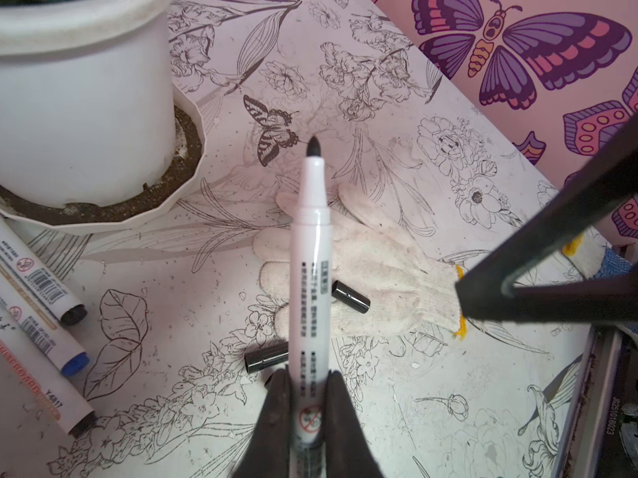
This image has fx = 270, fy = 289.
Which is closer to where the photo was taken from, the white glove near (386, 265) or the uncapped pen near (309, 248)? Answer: The uncapped pen
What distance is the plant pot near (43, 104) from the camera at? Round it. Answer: About 11 centimetres
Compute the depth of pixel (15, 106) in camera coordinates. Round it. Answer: About 11 centimetres
